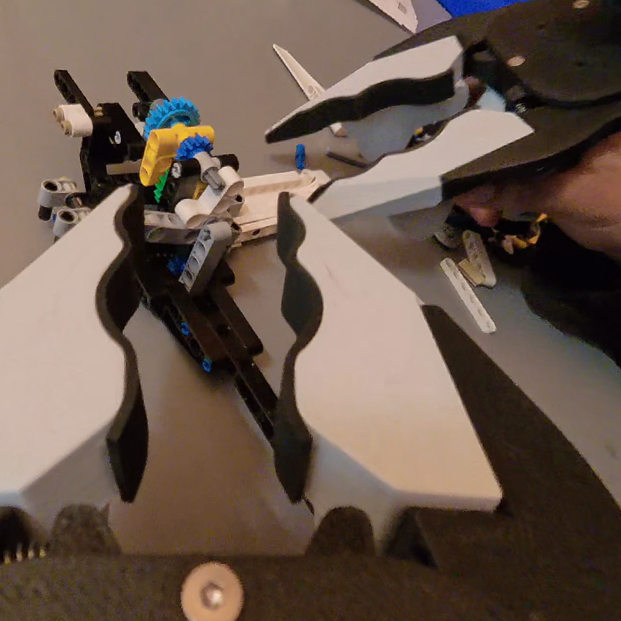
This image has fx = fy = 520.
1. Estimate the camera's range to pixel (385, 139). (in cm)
28.3 centimeters
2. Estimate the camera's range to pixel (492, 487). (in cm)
7.2 centimeters
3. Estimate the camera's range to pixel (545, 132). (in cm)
21.6 centimeters
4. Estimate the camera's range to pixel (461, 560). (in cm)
6.5 centimeters
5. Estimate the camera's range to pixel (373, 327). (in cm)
9.2 centimeters
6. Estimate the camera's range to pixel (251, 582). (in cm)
5.5 centimeters
